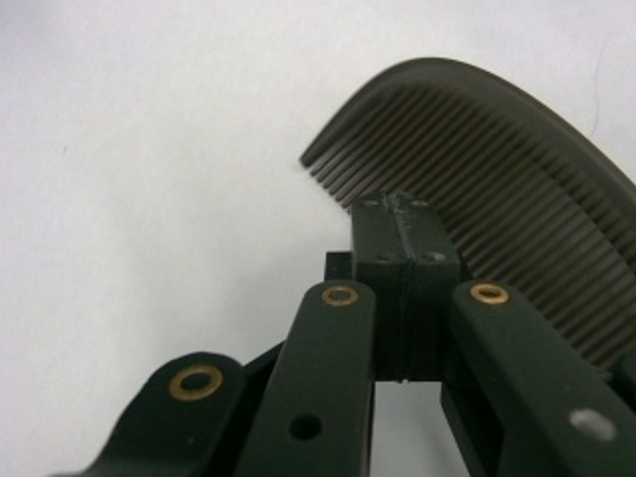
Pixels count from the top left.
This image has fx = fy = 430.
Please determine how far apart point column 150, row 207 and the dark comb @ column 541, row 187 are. 10.8 centimeters.
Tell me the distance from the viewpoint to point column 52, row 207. 14.3 centimeters.
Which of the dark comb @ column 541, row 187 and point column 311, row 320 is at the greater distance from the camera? The dark comb @ column 541, row 187.
